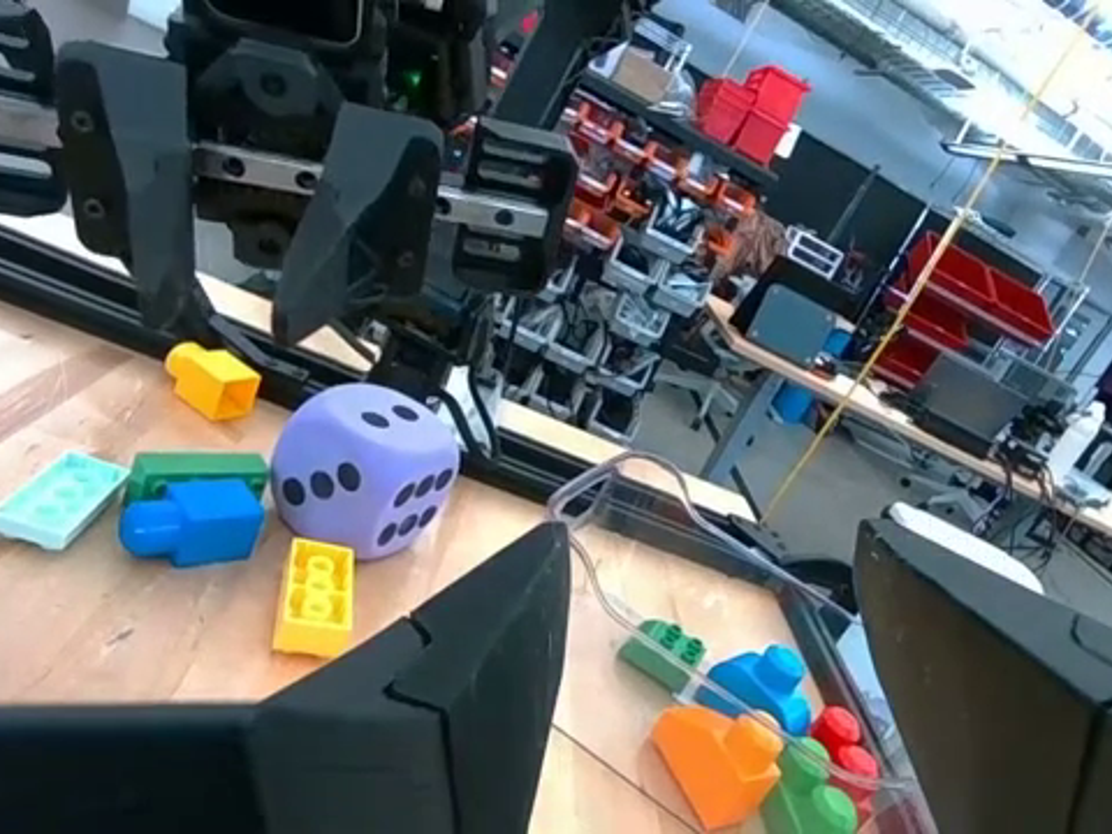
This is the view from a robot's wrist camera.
Looking at this photo's reflection in a mirror, which side of the picture is the green brick located at x=163, y=466 on, left or right? right
To slide the purple die located at x=364, y=464 until it touches the green brick located at x=163, y=466, which way, left or right, must the purple die located at x=364, y=464 be pushed as seen in the image? left
Would shoving the purple die located at x=364, y=464 leftward bring it closer to the middle of the picture? no
